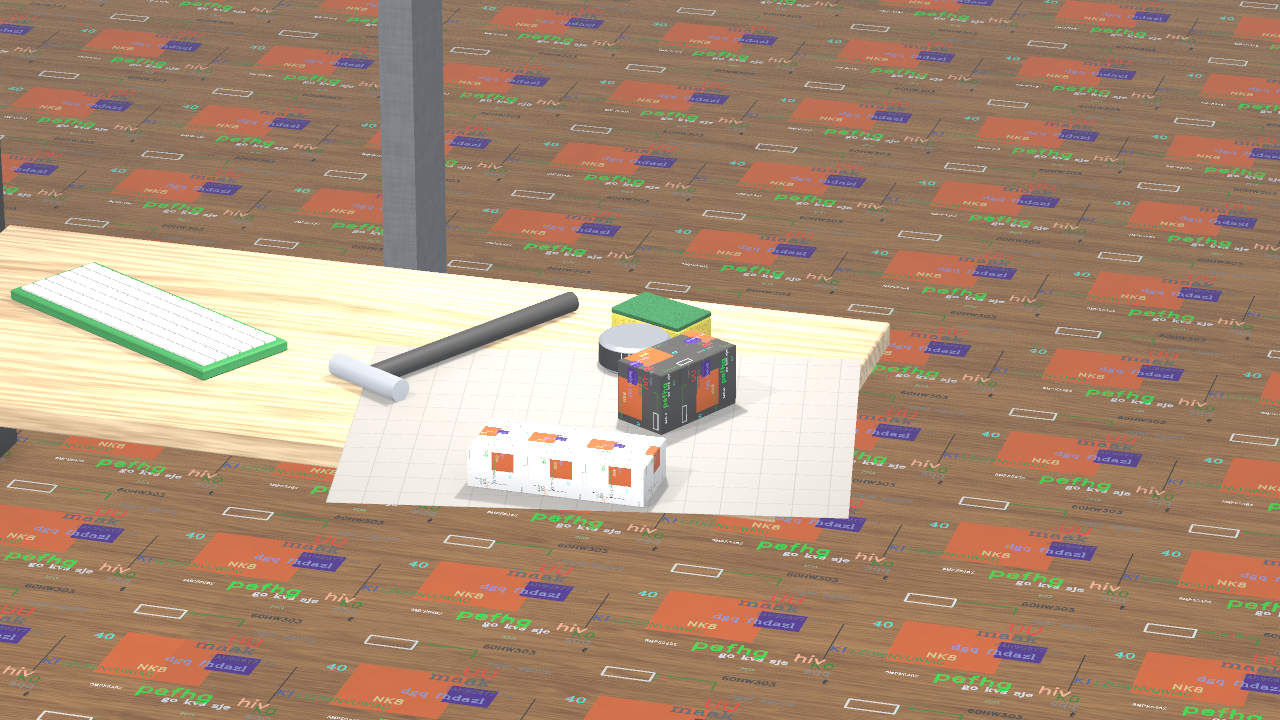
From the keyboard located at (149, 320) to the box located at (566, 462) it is 0.69 metres.
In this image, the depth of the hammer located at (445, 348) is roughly 5.52 metres.
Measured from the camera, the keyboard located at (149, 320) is 5.60 metres away.
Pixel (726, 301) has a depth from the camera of 7.97 metres.
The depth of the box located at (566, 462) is 5.16 metres.
